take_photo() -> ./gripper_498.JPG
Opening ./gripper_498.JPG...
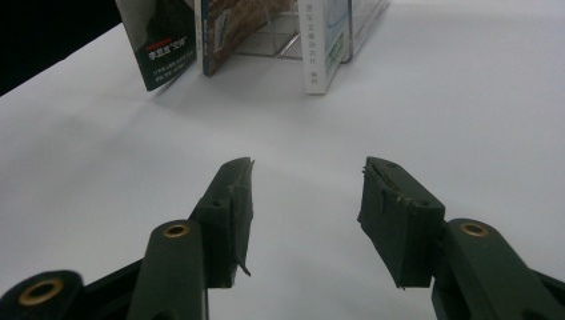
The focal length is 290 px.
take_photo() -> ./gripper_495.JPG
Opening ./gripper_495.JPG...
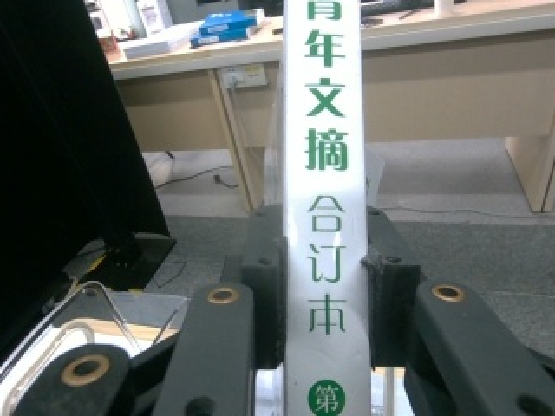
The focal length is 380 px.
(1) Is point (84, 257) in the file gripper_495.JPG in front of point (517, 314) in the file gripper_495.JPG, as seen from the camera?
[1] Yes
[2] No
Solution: 2
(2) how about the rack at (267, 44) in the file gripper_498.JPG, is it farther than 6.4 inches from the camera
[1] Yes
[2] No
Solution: 1
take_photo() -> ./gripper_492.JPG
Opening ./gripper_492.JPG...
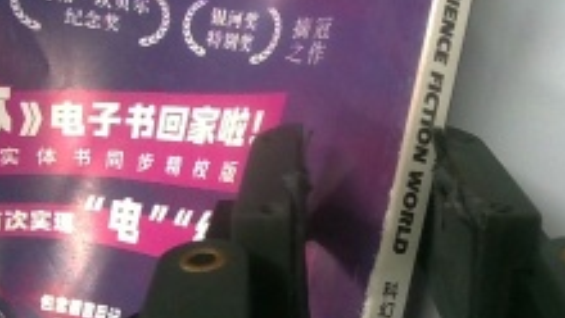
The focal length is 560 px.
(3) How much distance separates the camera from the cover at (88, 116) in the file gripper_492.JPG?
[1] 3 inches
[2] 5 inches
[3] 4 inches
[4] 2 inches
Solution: 2
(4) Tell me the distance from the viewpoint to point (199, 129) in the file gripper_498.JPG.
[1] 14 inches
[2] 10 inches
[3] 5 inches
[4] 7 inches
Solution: 2
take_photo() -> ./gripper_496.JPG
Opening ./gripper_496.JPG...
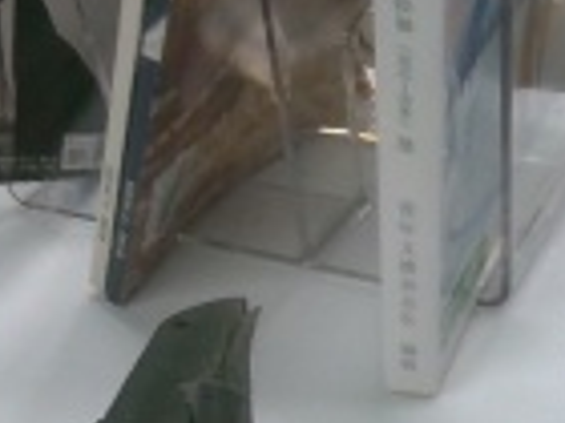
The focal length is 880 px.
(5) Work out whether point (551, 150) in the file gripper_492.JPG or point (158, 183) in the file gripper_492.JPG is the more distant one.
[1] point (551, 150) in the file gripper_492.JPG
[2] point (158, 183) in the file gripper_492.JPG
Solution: 2
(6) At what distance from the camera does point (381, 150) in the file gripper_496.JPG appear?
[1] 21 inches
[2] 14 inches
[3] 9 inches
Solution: 3
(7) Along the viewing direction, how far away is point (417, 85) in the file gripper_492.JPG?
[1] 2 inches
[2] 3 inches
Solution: 2
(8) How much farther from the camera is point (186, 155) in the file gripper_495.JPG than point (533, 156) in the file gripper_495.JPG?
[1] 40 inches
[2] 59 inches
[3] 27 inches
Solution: 1
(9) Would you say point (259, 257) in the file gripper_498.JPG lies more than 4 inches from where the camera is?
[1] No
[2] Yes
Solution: 2
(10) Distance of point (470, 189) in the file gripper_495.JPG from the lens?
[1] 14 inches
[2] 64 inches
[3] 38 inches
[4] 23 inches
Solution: 2
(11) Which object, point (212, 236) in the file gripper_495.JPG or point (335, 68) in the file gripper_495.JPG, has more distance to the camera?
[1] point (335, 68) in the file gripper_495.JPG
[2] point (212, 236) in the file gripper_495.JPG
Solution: 2
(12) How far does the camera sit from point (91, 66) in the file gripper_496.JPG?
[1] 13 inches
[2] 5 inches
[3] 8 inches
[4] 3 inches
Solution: 1
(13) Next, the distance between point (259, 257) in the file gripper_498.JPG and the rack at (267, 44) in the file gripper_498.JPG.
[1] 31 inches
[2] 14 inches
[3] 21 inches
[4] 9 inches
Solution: 4
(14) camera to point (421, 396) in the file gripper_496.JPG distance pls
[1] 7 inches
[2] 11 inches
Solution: 2
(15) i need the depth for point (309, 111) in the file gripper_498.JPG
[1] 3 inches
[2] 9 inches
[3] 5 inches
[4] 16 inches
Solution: 2
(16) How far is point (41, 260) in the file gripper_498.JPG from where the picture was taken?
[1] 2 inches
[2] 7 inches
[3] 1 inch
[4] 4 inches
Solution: 2
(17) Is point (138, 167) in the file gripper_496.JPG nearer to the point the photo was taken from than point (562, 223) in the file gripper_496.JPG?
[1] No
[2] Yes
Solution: 2
